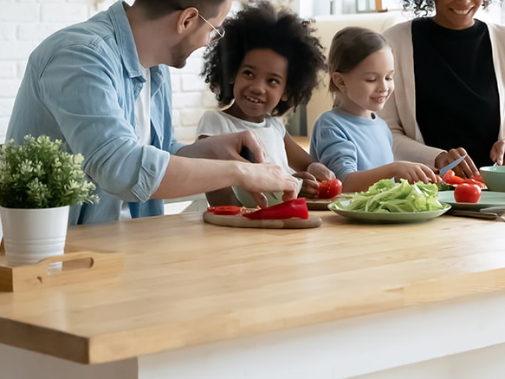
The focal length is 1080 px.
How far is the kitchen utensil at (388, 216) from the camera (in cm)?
198.2
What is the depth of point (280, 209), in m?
1.959
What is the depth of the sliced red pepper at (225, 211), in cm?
204.4
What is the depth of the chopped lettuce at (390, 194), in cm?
203.5
